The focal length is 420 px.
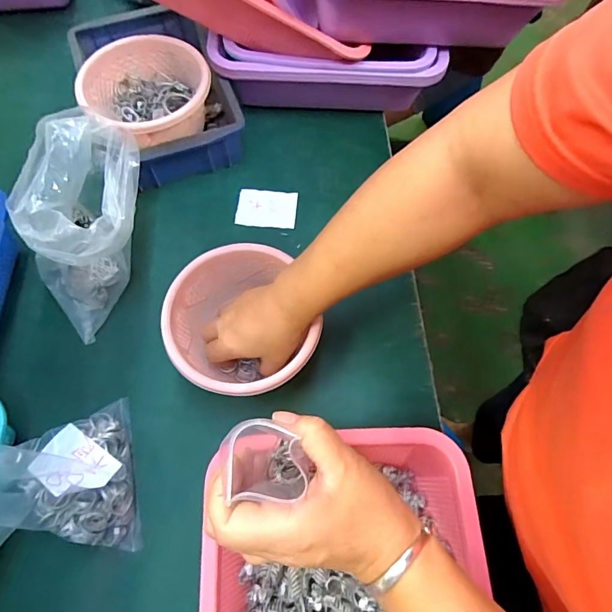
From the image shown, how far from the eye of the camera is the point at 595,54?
18.5 cm

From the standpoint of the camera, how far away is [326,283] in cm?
34.6

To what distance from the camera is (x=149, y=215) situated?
1.812ft

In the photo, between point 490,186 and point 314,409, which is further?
point 314,409

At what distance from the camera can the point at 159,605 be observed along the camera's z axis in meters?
0.402

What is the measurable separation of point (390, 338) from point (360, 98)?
0.328 metres

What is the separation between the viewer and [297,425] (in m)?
0.248

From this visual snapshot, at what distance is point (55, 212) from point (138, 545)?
0.329 meters

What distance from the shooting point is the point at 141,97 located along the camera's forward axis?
54.3 cm

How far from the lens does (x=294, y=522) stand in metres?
0.220

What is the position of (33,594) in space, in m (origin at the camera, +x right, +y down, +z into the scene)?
(-0.245, 0.259, 0.380)

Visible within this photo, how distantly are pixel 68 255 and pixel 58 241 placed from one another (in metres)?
0.016

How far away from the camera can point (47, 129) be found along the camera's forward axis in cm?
41.8

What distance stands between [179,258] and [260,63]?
26.3cm

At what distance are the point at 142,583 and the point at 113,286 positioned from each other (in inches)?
11.90

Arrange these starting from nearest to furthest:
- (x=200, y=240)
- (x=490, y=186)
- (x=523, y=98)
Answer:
(x=523, y=98)
(x=490, y=186)
(x=200, y=240)

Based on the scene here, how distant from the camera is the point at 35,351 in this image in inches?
19.11

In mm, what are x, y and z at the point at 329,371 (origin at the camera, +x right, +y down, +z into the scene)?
(27, 74, 480)

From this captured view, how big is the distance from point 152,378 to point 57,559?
183 mm

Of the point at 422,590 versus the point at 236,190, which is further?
the point at 236,190

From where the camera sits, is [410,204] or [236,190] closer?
[410,204]

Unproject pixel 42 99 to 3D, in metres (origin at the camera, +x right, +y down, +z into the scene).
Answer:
(-0.389, -0.305, 0.624)

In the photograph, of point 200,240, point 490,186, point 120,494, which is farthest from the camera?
point 200,240
